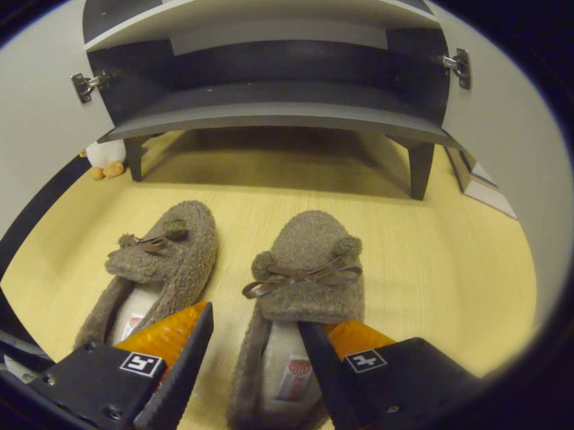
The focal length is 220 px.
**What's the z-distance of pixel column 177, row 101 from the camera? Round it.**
~11 in

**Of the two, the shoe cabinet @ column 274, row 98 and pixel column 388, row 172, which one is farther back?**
pixel column 388, row 172

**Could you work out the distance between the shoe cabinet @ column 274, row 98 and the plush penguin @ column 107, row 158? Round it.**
~14 in

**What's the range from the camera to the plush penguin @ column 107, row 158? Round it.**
~13 in

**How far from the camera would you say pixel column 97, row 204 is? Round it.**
~11 in

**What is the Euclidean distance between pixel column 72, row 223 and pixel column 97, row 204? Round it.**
~3 in

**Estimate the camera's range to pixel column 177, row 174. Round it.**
~13 in

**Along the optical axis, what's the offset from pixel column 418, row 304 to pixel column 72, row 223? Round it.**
~2 in

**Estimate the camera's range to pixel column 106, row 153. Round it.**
~12 in

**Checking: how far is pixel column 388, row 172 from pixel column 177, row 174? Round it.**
~14 in

